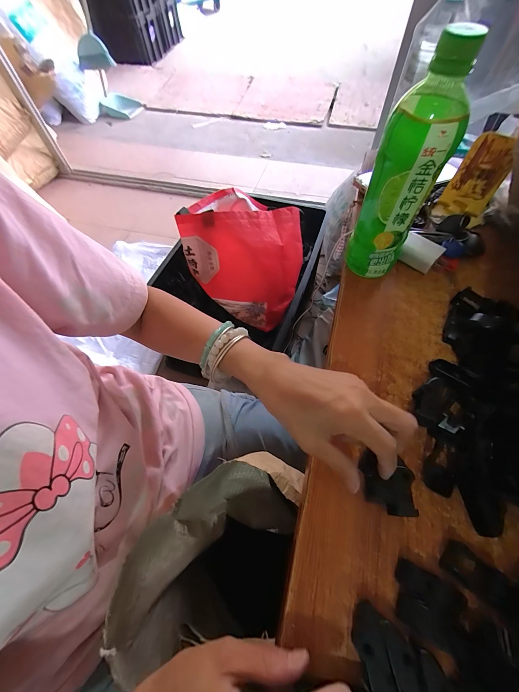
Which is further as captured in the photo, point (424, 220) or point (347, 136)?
point (347, 136)

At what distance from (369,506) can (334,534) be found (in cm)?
3.7

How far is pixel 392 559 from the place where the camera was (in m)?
0.21

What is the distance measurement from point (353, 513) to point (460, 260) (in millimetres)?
347

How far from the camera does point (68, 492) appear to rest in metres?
0.18

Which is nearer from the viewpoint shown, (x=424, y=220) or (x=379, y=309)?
(x=379, y=309)

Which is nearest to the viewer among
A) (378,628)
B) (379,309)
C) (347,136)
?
(378,628)

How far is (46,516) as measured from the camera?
170 mm

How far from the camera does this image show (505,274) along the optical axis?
33.3cm

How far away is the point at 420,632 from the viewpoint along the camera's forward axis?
0.19m

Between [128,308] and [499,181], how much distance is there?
0.49 metres

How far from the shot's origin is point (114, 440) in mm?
278

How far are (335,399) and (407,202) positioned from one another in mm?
213

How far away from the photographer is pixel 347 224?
0.47 m

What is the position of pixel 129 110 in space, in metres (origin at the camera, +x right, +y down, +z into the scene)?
(-0.985, -1.779, 2.055)

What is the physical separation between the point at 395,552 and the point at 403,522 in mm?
23

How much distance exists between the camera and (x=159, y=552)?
0.31 metres

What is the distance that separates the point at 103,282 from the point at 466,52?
1.065 feet

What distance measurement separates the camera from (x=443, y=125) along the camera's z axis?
0.21 m

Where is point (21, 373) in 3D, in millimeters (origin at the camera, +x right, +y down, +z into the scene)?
(-147, 17, 168)

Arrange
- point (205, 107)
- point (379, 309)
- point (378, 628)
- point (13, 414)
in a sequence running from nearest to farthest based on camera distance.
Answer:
point (13, 414), point (378, 628), point (379, 309), point (205, 107)

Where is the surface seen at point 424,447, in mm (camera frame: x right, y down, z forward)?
(156, 96, 257)

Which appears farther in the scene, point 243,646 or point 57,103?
point 57,103
